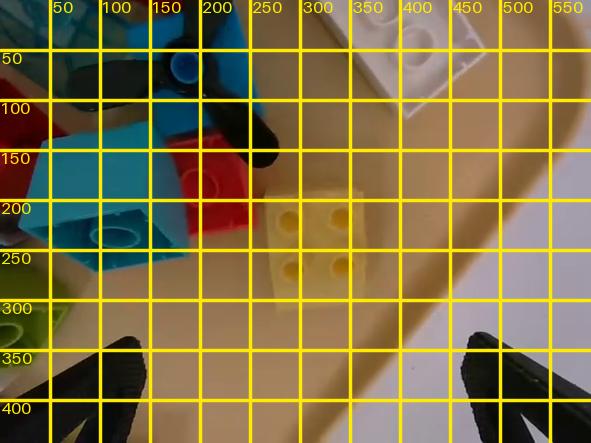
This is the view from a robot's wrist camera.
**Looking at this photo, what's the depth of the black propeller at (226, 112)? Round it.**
The camera sees the black propeller at (226, 112) at a depth of 10cm.

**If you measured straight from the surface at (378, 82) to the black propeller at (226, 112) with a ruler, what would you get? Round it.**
The direct distance between the surface at (378, 82) and the black propeller at (226, 112) works out to 5cm.

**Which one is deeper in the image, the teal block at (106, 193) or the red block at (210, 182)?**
For the red block at (210, 182) versus the teal block at (106, 193), the deeper object is the red block.

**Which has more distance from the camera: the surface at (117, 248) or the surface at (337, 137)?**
Measured from the camera, the farther of the surface at (337, 137) and the surface at (117, 248) is the surface at (337, 137).

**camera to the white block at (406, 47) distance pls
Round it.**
The white block at (406, 47) is at a depth of 11cm.

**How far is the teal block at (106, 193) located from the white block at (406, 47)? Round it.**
A string stretched from the teal block at (106, 193) to the white block at (406, 47) would measure 10cm.

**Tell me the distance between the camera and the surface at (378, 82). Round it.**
The picture puts the surface at (378, 82) at a depth of 12cm.

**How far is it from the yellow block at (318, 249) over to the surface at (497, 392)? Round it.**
Taking depth into account, the yellow block at (318, 249) and the surface at (497, 392) are 6cm apart.

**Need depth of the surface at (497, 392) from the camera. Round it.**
From the viewpoint of this photo, the surface at (497, 392) is 8cm away.

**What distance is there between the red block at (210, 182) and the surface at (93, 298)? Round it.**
Measured point to point, the red block at (210, 182) and the surface at (93, 298) are 7cm apart.

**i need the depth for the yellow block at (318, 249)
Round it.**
The camera sees the yellow block at (318, 249) at a depth of 12cm.

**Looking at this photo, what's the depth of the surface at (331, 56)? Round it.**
From where the picture was taken, the surface at (331, 56) is about 12cm away.

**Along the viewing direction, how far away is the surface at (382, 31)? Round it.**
The depth of the surface at (382, 31) is 11cm.

